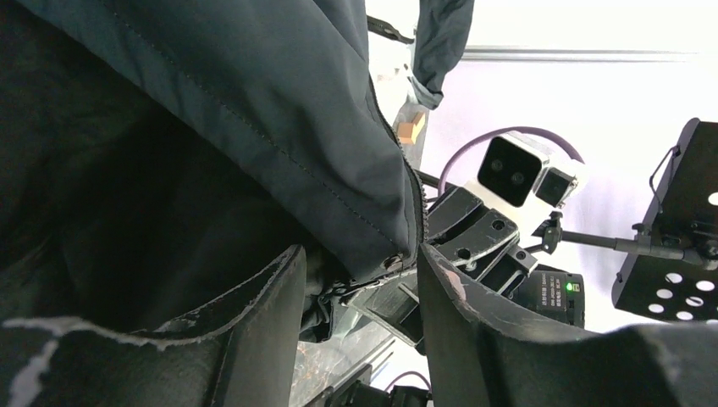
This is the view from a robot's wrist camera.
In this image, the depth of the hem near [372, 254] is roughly 14.7 centimetres.
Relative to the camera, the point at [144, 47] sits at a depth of 13.8 centimetres.
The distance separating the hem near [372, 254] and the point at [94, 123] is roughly 15.4 centimetres.
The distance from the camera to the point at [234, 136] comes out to 14.4 centimetres.
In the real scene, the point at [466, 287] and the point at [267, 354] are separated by 5.4 centimetres, point to point.
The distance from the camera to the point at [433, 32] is 69.4 centimetres.
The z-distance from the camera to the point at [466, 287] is 9.8 centimetres.
